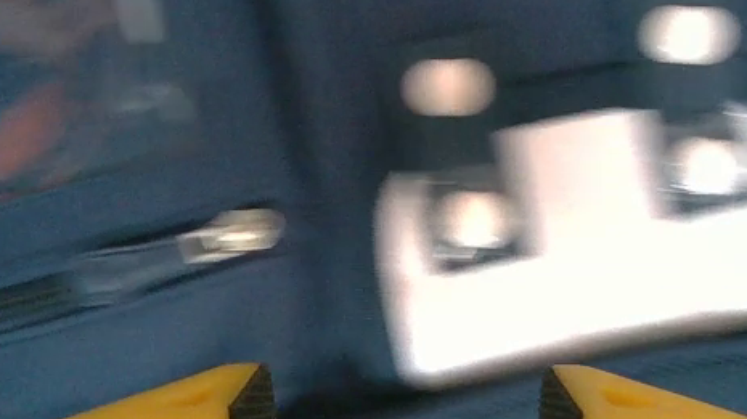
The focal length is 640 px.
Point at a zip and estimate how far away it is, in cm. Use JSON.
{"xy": [105, 276], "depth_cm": 15.6}
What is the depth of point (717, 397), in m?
0.150
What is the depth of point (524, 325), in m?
0.156
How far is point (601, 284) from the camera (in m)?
0.158
